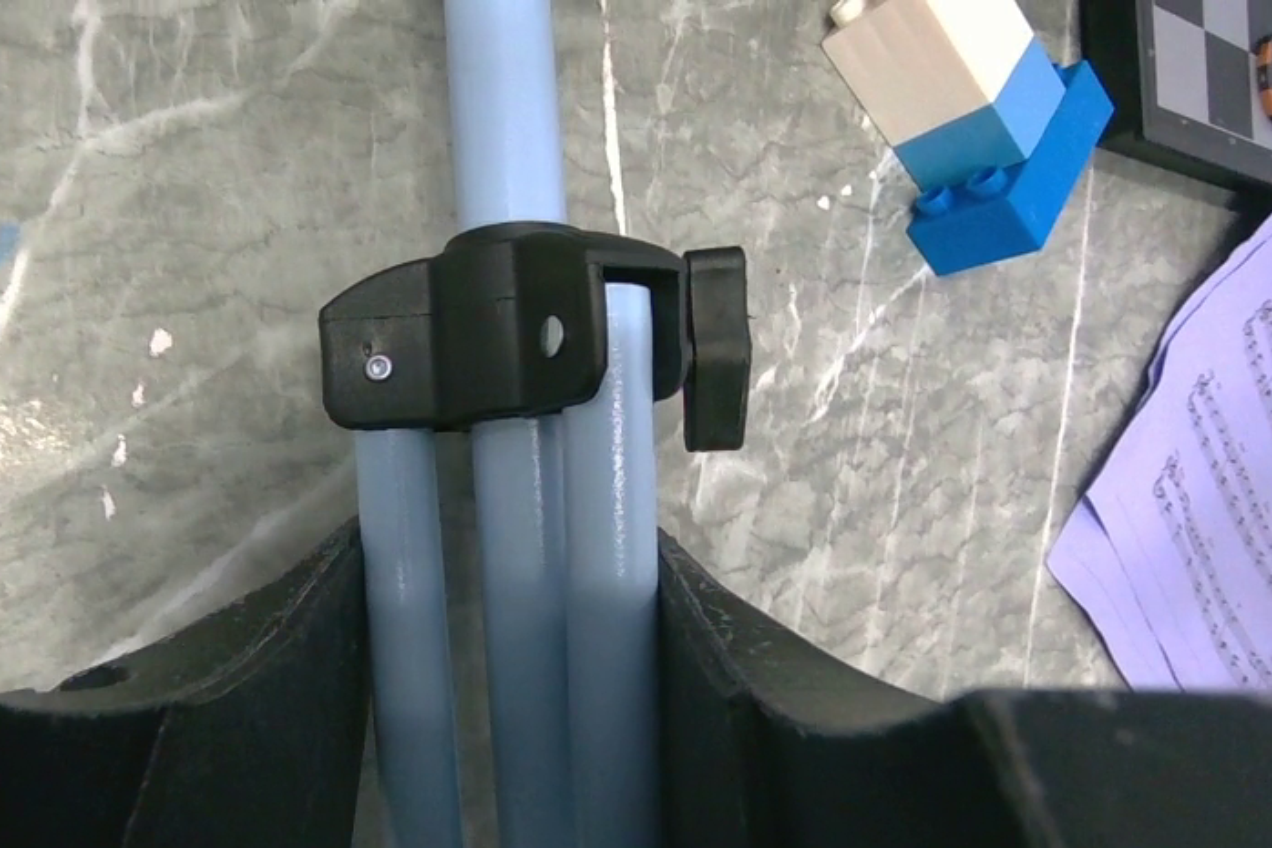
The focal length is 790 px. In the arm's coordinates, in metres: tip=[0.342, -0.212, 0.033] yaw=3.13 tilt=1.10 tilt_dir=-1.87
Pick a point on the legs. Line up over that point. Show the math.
Legs: pixel (507, 602)
Spot straight below the gripper: (482, 536)
Gap right in the picture ≈ -0.015 m, ignoring height (the point only appears right of the landing spot because of the viewpoint)
Gap up in the picture ≈ -0.011 m
Picture right, in the arm's axes = (cos(yaw), sin(yaw)) = (cos(3.13), sin(3.13)) = (-1.000, 0.012)
Picture up, in the arm's axes = (-sin(yaw), cos(yaw)) = (-0.012, -1.000)
Move = gap right × picture right + gap up × picture up = -0.015 × (-1.000, 0.012) + (-0.011) × (-0.012, -1.000) = (0.015, 0.011) m
New position = tip + move = (0.342, -0.212) + (0.015, 0.011) = (0.357, -0.201) m
Distance to move = √(0.015² + 0.011²) = 0.019 m
Lined up before moving (within 0.02 m)? 0.019 < 0.02, so yes
